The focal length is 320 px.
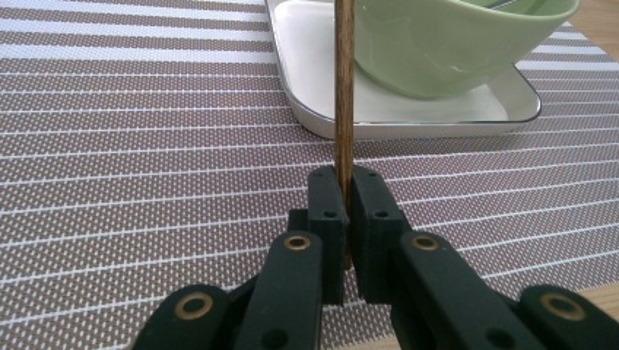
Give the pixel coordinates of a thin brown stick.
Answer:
(345,88)

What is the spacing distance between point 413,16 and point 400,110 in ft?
0.188

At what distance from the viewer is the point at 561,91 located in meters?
0.230

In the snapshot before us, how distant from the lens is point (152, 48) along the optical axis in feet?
0.582

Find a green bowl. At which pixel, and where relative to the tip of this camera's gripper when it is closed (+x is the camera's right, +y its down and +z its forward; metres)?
[453,50], offset (0.054, -0.063, 0.025)

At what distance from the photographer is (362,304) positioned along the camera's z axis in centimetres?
10.9

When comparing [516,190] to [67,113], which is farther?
[516,190]

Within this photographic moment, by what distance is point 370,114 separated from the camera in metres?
0.173

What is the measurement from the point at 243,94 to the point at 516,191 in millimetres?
152

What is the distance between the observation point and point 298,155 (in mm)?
152

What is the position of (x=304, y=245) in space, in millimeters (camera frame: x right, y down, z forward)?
(-1, 16, 71)

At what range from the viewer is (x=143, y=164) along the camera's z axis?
0.135 metres

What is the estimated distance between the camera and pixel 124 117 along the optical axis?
147 millimetres

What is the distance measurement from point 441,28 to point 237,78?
10.5 cm

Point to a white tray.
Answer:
[409, 121]

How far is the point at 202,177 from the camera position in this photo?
136mm

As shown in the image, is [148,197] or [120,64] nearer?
[148,197]

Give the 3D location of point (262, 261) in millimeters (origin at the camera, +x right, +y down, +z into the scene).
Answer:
(-18, 33, 119)

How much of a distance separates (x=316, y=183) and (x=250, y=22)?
0.159m

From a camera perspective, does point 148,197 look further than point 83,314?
Yes
